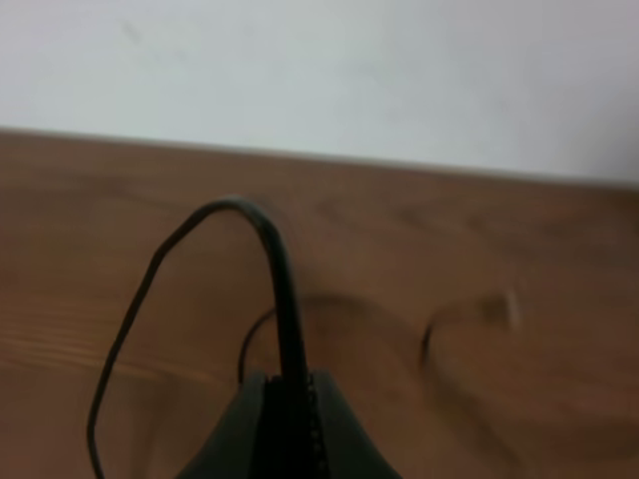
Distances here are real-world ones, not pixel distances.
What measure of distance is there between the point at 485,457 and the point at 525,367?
0.357 ft

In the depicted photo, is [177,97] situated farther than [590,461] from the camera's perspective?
Yes

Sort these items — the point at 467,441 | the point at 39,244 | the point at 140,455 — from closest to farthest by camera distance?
the point at 140,455 → the point at 467,441 → the point at 39,244

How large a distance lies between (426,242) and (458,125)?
0.573 feet

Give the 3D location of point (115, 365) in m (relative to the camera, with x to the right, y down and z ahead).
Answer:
(-0.204, 0.126, 0.416)

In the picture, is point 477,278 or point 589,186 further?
point 589,186

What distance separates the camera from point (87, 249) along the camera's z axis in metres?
0.494

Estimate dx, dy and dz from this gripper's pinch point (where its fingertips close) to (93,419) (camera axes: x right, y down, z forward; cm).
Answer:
(-20.1, 13.3, 28.8)

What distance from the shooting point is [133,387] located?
1.328ft

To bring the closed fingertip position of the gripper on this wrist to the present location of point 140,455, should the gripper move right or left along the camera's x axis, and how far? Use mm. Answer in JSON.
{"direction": "left", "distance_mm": 151}

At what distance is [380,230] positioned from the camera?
56.3cm

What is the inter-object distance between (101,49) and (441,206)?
483 millimetres

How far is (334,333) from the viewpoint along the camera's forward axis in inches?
18.35

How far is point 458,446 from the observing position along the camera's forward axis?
411 mm

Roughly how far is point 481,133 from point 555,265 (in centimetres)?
20.0

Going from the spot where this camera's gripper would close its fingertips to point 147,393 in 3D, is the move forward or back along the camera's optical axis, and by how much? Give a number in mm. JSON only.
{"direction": "forward", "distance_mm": 309}

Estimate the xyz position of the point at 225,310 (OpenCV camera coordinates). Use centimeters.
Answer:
(-10.3, 7.8, 46.8)

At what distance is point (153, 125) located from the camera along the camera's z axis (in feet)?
1.987

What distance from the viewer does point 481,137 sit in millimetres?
620

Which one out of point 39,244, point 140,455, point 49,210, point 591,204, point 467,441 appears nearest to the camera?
point 140,455

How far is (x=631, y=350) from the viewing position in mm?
495

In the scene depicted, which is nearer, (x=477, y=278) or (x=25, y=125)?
(x=477, y=278)

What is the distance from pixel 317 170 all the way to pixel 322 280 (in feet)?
0.598

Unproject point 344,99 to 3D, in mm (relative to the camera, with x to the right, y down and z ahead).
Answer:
(31, -185, 573)

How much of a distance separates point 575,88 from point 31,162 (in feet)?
2.374

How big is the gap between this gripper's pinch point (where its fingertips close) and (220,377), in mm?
355

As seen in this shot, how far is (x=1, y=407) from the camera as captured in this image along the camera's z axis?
37.8cm
